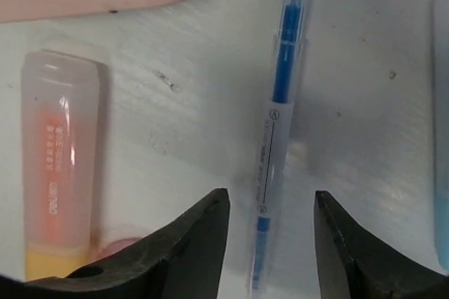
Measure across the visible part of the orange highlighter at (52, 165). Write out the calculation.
Real size ~ 2.3 cm
Edges: (23, 165), (94, 165)
Apparent size = 94 - 23 = 71 px
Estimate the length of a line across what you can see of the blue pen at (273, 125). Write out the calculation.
Real size ~ 1.1 cm
Edges: (261, 123), (290, 128)
Apparent size = sqrt((290 - 261)**2 + (128 - 123)**2) = 29 px
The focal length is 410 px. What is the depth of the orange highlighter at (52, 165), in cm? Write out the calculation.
Depth = focal length * real size / apparent size = 410 * 2.3 / 71 = 13.3 cm
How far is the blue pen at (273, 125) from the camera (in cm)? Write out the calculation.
Depth = focal length * real size / apparent size = 410 * 1.1 / 29 = 15.6 cm
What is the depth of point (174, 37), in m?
0.130
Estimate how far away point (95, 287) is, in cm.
5.9
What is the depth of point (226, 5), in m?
0.126
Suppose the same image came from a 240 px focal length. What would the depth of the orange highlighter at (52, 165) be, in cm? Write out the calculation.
Depth = focal length * real size / apparent size = 240 * 2.3 / 71 = 7.8 cm
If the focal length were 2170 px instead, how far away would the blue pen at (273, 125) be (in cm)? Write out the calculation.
Depth = focal length * real size / apparent size = 2170 * 1.1 / 29 = 82.3 cm
